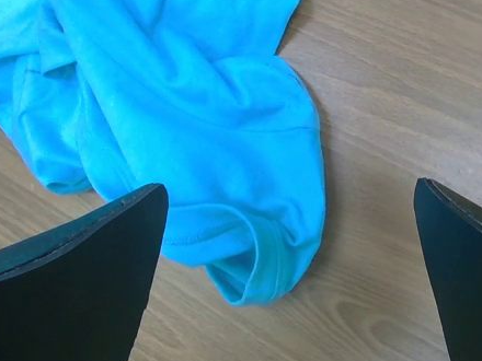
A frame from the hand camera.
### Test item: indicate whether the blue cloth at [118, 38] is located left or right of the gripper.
Left

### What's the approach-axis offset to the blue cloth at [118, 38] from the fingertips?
About 11.2 centimeters

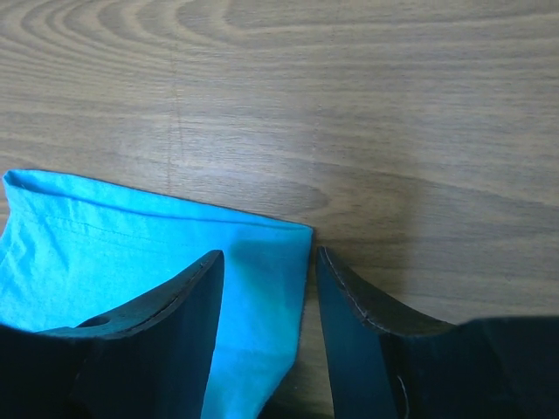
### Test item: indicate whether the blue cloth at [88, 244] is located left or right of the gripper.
Left

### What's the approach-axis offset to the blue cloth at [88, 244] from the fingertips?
About 2.4 centimeters

